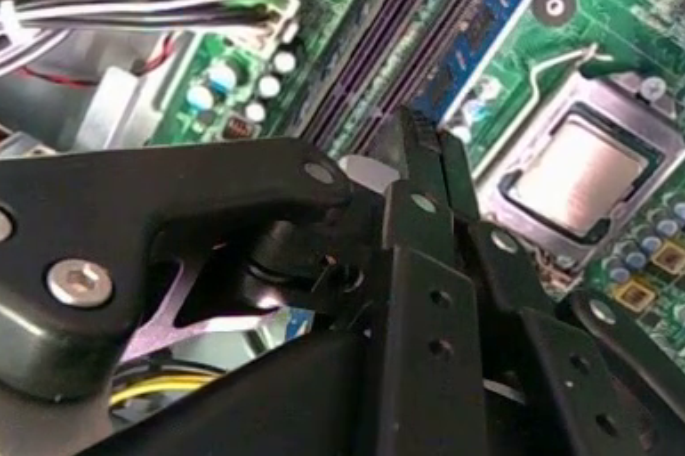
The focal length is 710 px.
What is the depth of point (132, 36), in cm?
21.9
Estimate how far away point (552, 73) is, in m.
0.206
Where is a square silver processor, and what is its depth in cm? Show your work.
Location: (584, 171)
Opposite edges: (548, 220), (608, 136)
Size in the image = sqrt((608 - 548)^2 + (220 - 136)^2) = 103 px
Real size ≈ 3.2 cm
Distance = focal length * real size / size in the image = 710 * 3.2 / 103 = 22.1 cm
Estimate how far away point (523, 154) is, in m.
0.214
